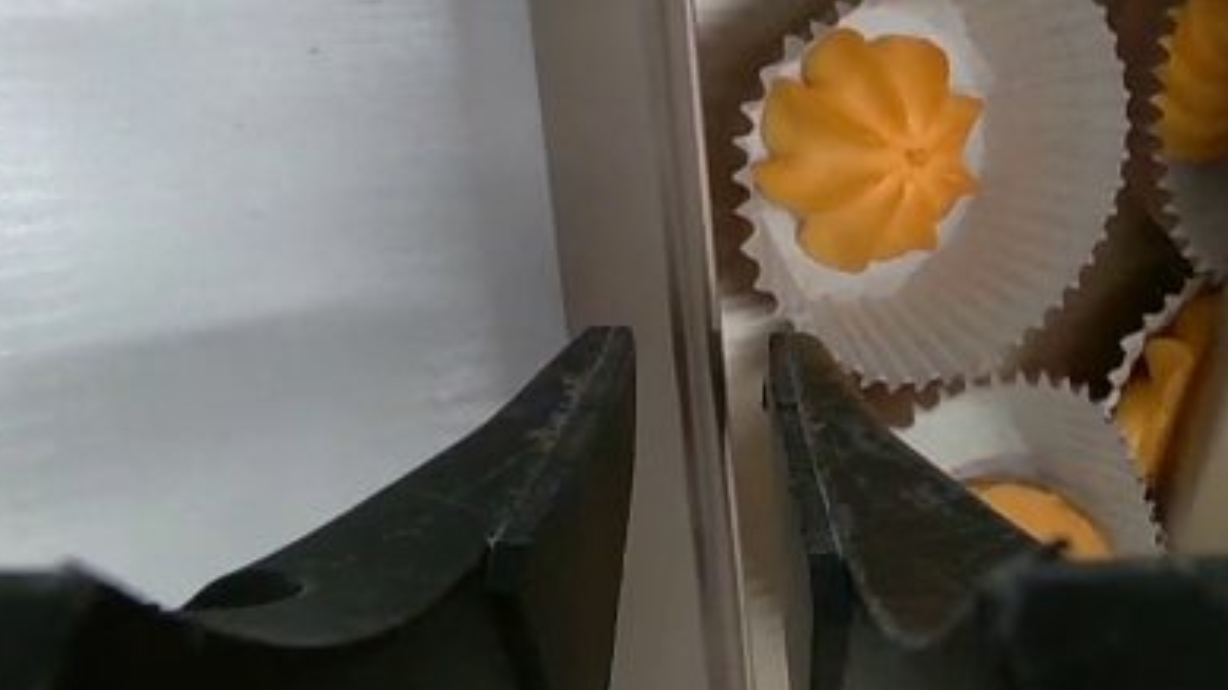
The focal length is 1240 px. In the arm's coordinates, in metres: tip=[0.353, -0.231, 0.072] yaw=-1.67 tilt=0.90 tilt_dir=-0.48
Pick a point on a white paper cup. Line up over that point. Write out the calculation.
White paper cup: pixel (1039, 121)
Where the gripper would land: (681, 344)
Error right in the image ≈ 0.088 m
Error up in the image ≈ 0.027 m
Image right, in the arm's axes = (cos(yaw), sin(yaw)) = (cos(-1.67), sin(-1.67)) = (-0.099, -0.995)
Image up, in the arm's axes = (-sin(yaw), cos(yaw)) = (0.995, -0.099)
Move = error right × image right + error up × image up = 0.088 × (-0.099, -0.995) + 0.027 × (0.995, -0.099) = (0.018, -0.090) m
Goal = tip + move = (0.353, -0.231) + (0.018, -0.090) = (0.371, -0.321) m
Distance to move = √(0.018² + (-0.090)²) = 0.092 m
Already lined up (within 0.02 m)? 0.092 ≥ 0.02, so no
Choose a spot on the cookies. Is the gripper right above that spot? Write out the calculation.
Cookies: pixel (868, 147)
Where the gripper would land: (681, 344)
Error right in the image ≈ 0.053 m
Error up in the image ≈ 0.022 m
Image right, in the arm's axes = (cos(yaw), sin(yaw)) = (cos(-1.67), sin(-1.67)) = (-0.099, -0.995)
Image up, in the arm's axes = (-sin(yaw), cos(yaw)) = (0.995, -0.099)
Move = error right × image right + error up × image up = 0.053 × (-0.099, -0.995) + 0.022 × (0.995, -0.099) = (0.017, -0.055) m
Goal = tip + move = (0.353, -0.231) + (0.017, -0.055) = (0.370, -0.286) m
Distance to move = √(0.017² + (-0.055)²) = 0.058 m
Lined up (within 0.02 m)? 0.058 ≥ 0.02, so no
